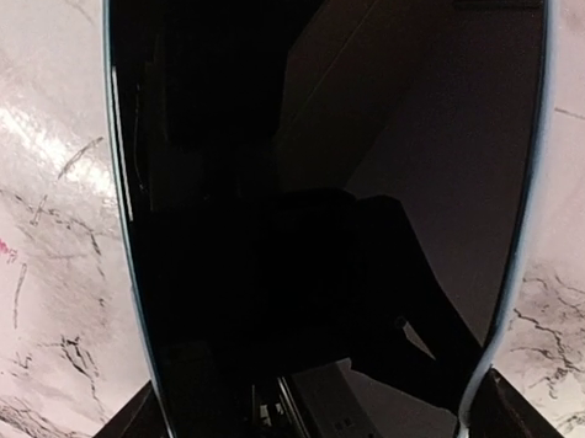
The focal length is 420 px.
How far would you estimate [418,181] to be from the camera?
8.0 centimetres

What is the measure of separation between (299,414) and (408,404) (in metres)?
0.027

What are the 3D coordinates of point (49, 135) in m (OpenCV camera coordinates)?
(-0.051, -0.016, 0.078)

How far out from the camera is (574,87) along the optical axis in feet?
0.246

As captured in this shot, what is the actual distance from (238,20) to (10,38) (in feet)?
0.164

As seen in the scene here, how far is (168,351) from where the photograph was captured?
88 millimetres

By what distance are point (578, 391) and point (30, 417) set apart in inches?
6.96

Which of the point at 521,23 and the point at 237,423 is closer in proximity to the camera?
the point at 521,23

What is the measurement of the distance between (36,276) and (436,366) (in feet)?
0.321

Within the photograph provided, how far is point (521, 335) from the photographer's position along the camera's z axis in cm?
9.8

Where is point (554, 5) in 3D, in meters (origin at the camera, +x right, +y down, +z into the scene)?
(0.054, -0.043, 0.068)

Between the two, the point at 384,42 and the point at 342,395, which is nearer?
the point at 384,42

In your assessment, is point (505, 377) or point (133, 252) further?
point (505, 377)

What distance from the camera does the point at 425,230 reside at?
83 mm

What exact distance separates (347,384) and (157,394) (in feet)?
0.145

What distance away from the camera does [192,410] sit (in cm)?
9.3

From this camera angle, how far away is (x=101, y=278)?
0.090 meters

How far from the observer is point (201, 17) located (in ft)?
0.224

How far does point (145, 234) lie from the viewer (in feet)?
0.265

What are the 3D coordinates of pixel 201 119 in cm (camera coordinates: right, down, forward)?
(-1.7, -1.8, 7.5)
